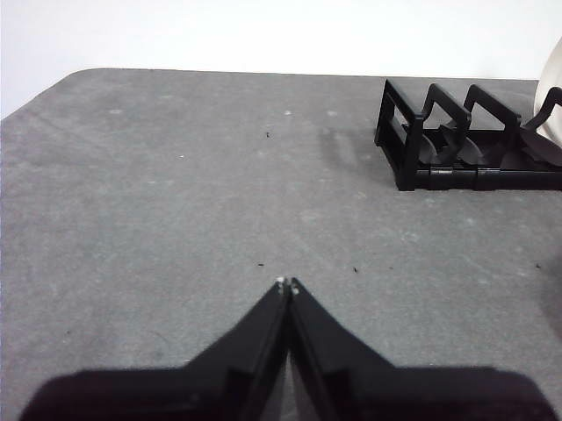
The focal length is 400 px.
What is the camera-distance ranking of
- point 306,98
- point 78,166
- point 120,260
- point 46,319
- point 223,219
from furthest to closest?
point 306,98, point 78,166, point 223,219, point 120,260, point 46,319

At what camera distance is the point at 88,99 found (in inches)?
23.16

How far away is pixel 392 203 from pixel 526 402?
1.129ft

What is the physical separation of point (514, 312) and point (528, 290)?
0.03 metres

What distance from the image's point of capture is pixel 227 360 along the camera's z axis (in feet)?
0.27

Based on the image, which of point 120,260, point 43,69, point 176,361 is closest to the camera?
point 176,361

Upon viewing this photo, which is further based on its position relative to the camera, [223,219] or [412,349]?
[223,219]

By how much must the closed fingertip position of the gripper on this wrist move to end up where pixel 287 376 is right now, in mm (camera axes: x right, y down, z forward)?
(0, 68, 96)

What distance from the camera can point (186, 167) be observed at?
0.43 metres

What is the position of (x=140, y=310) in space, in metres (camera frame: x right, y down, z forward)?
(-0.098, 0.066, 0.267)

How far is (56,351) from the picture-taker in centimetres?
24.0

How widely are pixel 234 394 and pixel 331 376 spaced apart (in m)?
0.02

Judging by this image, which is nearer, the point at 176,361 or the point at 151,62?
the point at 176,361

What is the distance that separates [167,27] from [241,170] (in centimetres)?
41.4

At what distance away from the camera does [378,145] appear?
496 mm

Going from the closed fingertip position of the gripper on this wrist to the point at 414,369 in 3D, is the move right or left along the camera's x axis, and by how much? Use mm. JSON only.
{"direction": "right", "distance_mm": 18}

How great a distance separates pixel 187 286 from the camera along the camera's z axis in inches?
11.27

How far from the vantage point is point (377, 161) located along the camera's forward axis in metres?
0.46

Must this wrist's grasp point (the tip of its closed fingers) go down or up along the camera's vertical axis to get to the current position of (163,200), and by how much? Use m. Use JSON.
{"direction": "up", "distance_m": 0.037}

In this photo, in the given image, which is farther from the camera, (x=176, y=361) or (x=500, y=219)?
(x=500, y=219)

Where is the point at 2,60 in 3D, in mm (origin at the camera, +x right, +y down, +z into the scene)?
(-503, -267, 702)

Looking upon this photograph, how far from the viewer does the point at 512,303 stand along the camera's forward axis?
28.4cm

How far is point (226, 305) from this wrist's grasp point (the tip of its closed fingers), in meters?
0.15

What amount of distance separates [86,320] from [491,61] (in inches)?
31.61

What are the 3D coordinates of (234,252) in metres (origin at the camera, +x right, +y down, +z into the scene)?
(-0.042, 0.033, 0.318)

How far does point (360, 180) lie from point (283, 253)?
14.8 cm

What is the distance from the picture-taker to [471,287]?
29.6 centimetres
